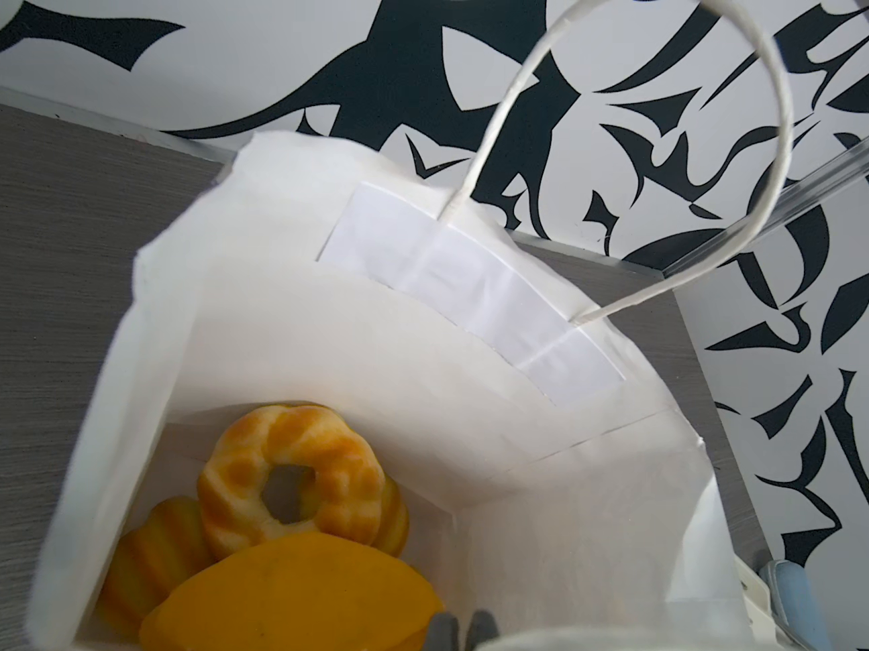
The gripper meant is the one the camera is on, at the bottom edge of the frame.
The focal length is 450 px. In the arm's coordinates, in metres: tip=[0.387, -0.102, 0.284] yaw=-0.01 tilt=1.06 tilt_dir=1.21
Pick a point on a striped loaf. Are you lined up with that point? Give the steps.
Striped loaf: pixel (160, 557)
Where the gripper would land if lowered vertically: (285, 647)
Offset right in the image ≈ -0.054 m
Offset up in the image ≈ 0.039 m
Image right, in the arm's axes = (cos(yaw), sin(yaw)) = (cos(-0.01), sin(-0.01)) = (1.000, -0.010)
Image up, in the arm's axes = (-sin(yaw), cos(yaw)) = (0.010, 1.000)
Move = offset right * image right + offset up * image up = -0.054 * (1.000, -0.010) + 0.039 * (0.010, 1.000) = (-0.054, 0.040) m
Goal = tip + move = (0.387, -0.102) + (-0.054, 0.040) = (0.333, -0.062) m
Length of the move = sqrt((-0.054)^2 + 0.040^2) = 0.067 m
Lined up (within 0.02 m)? 0.067 >= 0.02, so no
